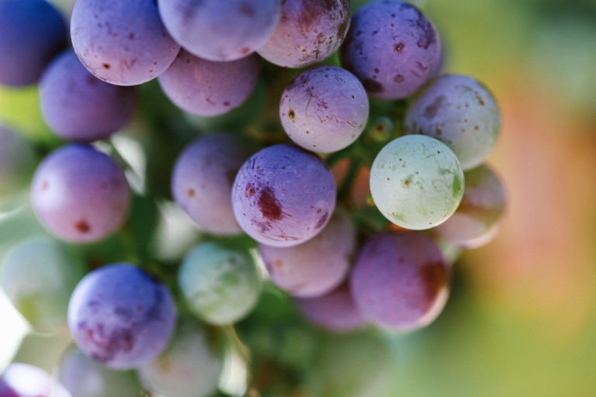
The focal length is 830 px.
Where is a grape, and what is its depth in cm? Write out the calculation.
Position in the image: (121, 316)
Edge pixels: (73, 293), (168, 340)
Size in the image = √((168 - 73)² + (340 - 293)²) = 106 px
Real size ≈ 1.5 cm
Distance = focal length × real size / size in the image = 830 × 1.5 / 106 = 11.7 cm
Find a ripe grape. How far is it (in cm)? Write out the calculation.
Position in the image: (283, 195)
Edge pixels: (233, 212), (333, 179)
Size in the image = √((333 - 233)² + (212 - 179)²) = 105 px
Real size ≈ 1.3 cm
Distance = focal length × real size / size in the image = 830 × 1.3 / 105 = 10.3 cm
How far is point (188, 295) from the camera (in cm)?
12.2
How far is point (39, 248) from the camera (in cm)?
12.9
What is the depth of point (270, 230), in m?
0.105
